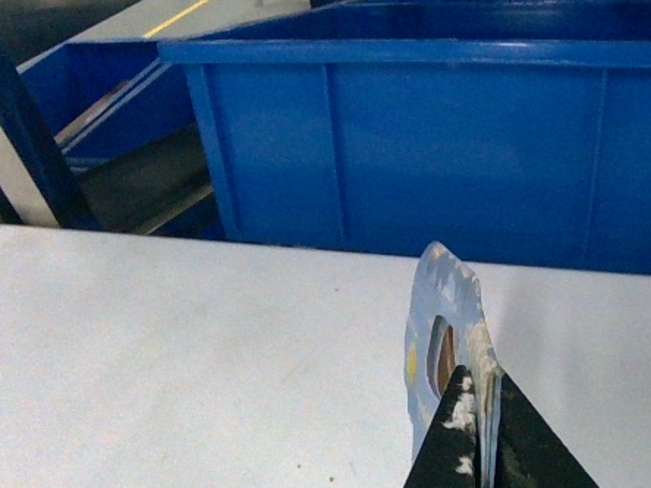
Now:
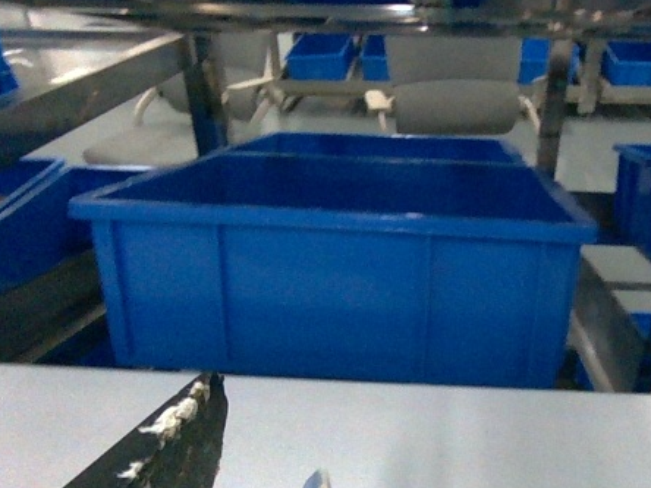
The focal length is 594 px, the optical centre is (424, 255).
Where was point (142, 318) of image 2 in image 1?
[248, 185]
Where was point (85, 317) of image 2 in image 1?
[199, 191]
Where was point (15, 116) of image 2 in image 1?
out of view
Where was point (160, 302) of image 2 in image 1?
[266, 166]
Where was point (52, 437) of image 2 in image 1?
[147, 315]
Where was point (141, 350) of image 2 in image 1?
[249, 223]
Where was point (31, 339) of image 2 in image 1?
[142, 214]
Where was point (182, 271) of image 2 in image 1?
[288, 127]
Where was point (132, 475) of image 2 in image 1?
on the gripper
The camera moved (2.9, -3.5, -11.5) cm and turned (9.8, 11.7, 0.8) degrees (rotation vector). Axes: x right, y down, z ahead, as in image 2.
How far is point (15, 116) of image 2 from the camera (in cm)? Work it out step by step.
Same point in image 1: out of view, so can't triangulate
Estimated depth: about 66.2 cm
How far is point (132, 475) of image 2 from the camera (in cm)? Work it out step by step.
Same point in image 1: it moves with the camera, so can't triangulate
Estimated depth: about 7.2 cm
